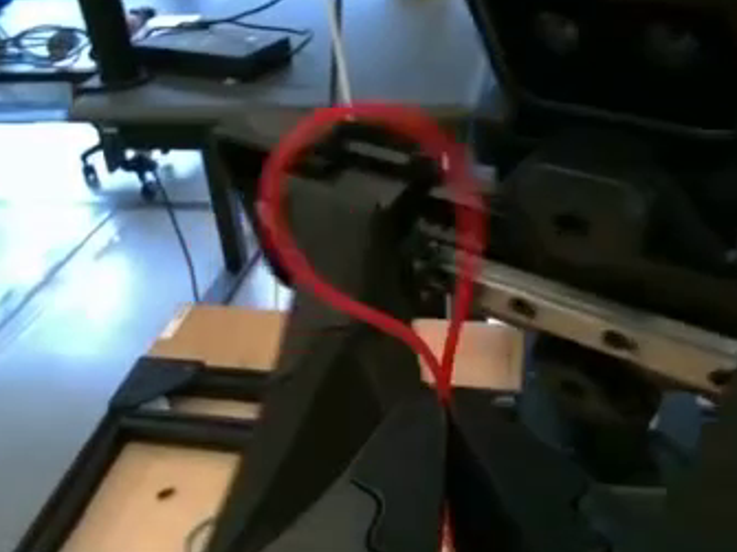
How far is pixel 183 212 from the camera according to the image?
2.743 metres

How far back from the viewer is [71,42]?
174.0 centimetres

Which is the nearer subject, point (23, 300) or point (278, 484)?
point (278, 484)

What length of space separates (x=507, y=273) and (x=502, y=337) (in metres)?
0.464

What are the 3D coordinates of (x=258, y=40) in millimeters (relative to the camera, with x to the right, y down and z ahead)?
(-126, -268, 820)

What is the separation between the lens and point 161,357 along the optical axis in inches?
23.59

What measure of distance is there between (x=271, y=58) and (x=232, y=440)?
18.05 inches

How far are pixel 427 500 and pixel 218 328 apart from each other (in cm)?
59.7

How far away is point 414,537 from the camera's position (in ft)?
0.203

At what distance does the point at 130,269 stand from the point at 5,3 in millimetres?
894

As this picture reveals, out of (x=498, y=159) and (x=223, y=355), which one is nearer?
(x=498, y=159)

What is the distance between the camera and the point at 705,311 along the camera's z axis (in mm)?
134

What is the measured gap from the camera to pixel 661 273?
134 mm

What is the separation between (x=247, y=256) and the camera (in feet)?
7.714

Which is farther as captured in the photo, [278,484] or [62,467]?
[62,467]

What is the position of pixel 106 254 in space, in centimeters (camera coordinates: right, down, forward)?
(-93.2, -7.7, 252.0)

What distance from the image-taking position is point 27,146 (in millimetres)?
3387
